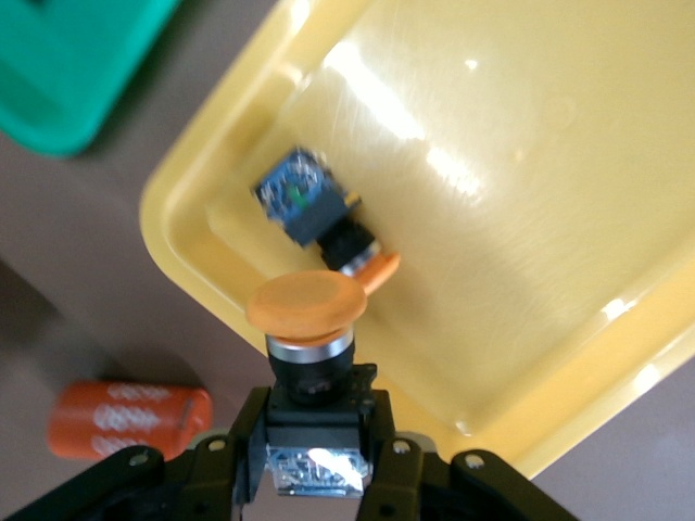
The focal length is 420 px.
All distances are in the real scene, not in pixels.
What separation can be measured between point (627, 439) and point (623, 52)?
0.734ft

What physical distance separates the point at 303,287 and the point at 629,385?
0.192 meters

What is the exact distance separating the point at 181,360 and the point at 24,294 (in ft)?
0.347

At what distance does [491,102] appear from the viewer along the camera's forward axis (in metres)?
0.214

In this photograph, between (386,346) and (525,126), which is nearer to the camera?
(525,126)

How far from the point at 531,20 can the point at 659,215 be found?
0.401 ft

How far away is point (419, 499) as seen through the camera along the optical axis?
9.3 cm

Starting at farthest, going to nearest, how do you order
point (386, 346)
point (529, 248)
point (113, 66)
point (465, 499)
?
1. point (386, 346)
2. point (529, 248)
3. point (113, 66)
4. point (465, 499)

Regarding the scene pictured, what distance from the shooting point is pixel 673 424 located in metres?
0.255

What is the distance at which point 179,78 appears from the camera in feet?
0.725

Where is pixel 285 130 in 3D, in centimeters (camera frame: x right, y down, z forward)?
(-3.5, -7.0, 22.4)

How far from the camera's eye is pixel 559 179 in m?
0.221

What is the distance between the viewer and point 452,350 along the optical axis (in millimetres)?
250

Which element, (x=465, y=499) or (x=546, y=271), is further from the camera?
(x=546, y=271)

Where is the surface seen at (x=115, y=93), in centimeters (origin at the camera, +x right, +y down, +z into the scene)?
(-11.6, -8.3, 20.6)

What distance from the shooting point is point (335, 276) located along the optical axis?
14.8cm

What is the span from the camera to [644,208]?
222 millimetres
